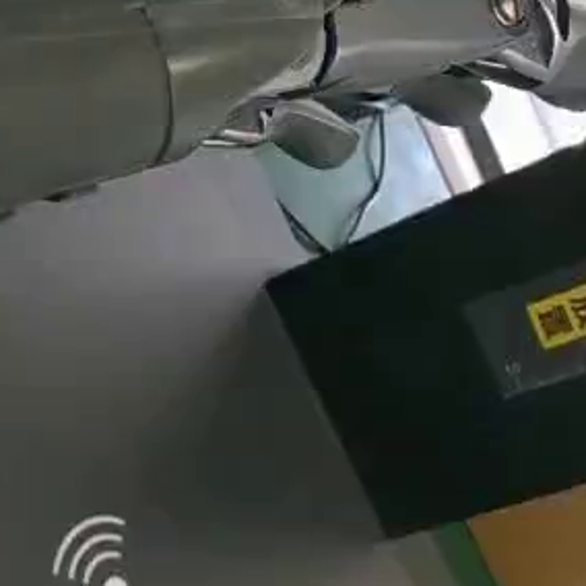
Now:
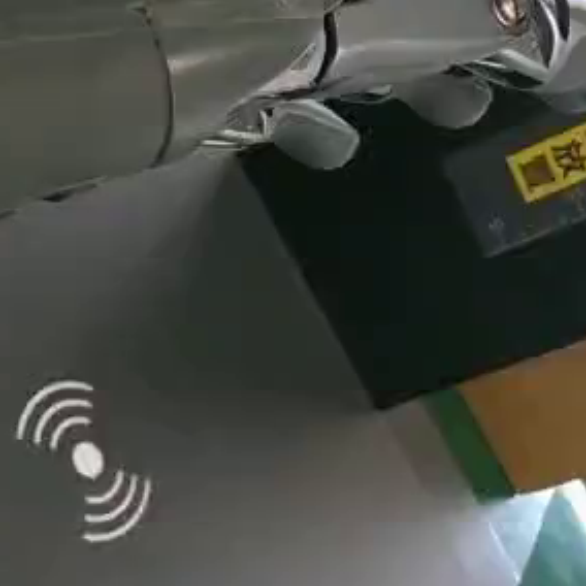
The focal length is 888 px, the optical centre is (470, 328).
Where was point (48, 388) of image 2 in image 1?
[83, 524]
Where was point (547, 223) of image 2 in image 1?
[563, 370]
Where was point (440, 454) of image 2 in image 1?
[445, 583]
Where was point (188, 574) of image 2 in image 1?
out of view
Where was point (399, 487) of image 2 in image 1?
out of view
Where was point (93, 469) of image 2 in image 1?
out of view
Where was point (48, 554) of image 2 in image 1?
out of view
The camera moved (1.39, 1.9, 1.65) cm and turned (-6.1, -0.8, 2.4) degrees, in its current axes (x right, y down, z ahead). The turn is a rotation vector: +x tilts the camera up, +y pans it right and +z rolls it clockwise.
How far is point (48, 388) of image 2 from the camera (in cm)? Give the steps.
In image 1: (83, 524)
Lens distortion: small
With the camera's turn undone = (83, 524) rotated by (6.1, 0.8, -2.4) degrees = (111, 441)
Shift in x = 111 - 48 = 63 px
Pixels from centre = 111 - 470 = -359 px
Depth = (focal length * move right - pixels from centre * move ahead) / shift = (888 * 1.39 - (-359) * 1.65) / 63 = (1234.32 - (-592.35)) / 63 = 1826.67 / 63 = 29.0 cm
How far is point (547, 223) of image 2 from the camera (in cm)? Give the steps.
In image 1: (563, 370)
Lens distortion: small
With the camera's turn undone = (563, 370) rotated by (6.1, 0.8, -2.4) degrees = (575, 271)
Shift in y = 271 - 223 = 48 px
Pixels from centre = 271 - 328 = -57 px
Depth = (focal length * move down - pixels from centre * move ahead) / shift = (888 * 1.9 - (-57) * 1.65) / 48 = (1687.2 - (-94.05)) / 48 = 1781.25 / 48 = 37.1 cm
